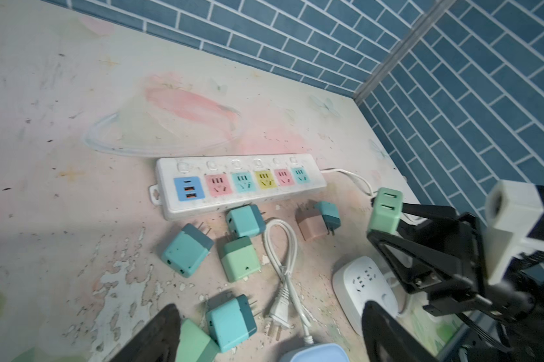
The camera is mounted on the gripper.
<question>After a horizontal flip of this frame, like a selfie preview, where would the teal plug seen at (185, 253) appear: right or left?
A) right
B) left</question>
<answer>A) right</answer>
<question>Counting pixel columns from the left edge, does the teal plug come before the middle column?
A) no
B) yes</question>
<answer>B) yes</answer>
